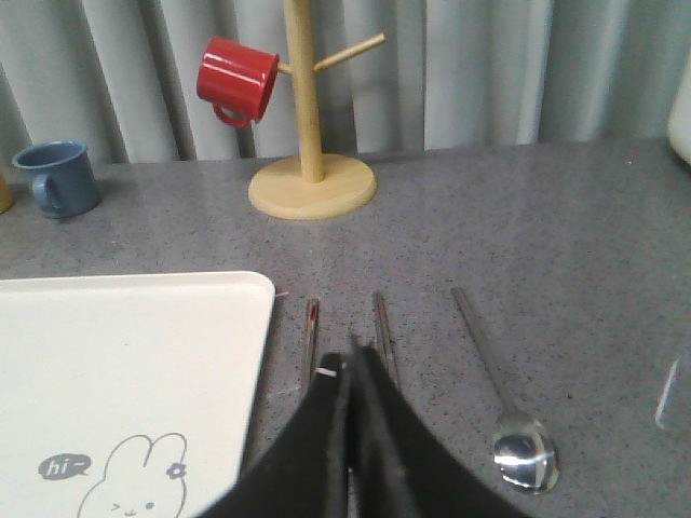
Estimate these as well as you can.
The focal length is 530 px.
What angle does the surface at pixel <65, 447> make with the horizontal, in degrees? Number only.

0

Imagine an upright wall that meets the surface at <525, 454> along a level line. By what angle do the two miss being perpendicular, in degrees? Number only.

1

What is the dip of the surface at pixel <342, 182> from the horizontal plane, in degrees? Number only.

0

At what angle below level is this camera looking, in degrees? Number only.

35

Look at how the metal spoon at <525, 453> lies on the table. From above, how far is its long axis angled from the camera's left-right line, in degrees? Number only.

90

